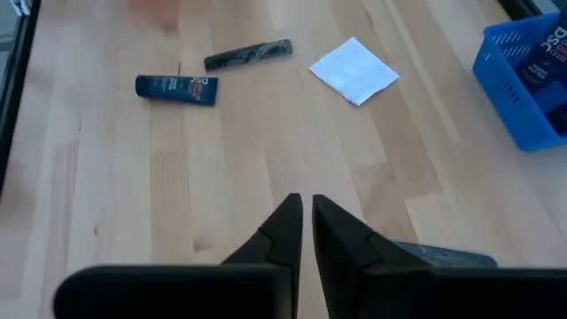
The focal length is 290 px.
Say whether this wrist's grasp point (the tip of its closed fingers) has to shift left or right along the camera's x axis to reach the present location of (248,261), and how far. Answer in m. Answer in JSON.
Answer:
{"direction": "left", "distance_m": 0.017}

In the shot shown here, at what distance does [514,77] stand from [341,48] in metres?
0.204

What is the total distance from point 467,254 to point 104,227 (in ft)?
1.284

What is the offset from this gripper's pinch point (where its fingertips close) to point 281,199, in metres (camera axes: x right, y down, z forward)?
(-0.011, 0.028, 0.216)

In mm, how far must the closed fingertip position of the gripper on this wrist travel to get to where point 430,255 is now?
242

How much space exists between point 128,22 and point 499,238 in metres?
0.580

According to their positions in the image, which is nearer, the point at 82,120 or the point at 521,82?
the point at 521,82

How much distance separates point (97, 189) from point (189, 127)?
13.1 cm

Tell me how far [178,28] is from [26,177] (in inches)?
11.36

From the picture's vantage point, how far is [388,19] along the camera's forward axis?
42.1 cm

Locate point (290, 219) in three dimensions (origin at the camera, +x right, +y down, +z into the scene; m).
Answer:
(0.002, 0.017, 0.082)

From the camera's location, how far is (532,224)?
0.976 ft

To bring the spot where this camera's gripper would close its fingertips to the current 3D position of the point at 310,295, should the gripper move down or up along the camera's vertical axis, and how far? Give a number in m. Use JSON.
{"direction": "down", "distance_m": 0.117}

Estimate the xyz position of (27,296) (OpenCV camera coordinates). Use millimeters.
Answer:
(-267, 145, 300)

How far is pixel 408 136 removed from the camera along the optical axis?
346mm

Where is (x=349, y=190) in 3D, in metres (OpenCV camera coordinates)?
(0.077, 0.036, 0.324)

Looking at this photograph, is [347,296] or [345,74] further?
[345,74]

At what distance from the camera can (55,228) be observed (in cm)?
32.8

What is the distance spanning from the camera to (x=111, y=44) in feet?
1.435

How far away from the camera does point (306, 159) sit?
1.122ft

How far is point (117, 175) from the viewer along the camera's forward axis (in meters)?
0.349

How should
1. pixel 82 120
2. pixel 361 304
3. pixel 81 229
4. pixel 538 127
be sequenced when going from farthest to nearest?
pixel 82 120 > pixel 81 229 > pixel 538 127 > pixel 361 304

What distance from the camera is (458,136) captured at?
1.120 ft

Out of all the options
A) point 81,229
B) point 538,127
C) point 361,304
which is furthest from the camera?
point 81,229

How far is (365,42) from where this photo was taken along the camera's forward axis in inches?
16.03

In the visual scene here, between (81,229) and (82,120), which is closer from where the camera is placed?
(81,229)

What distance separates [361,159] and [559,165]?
0.718 feet
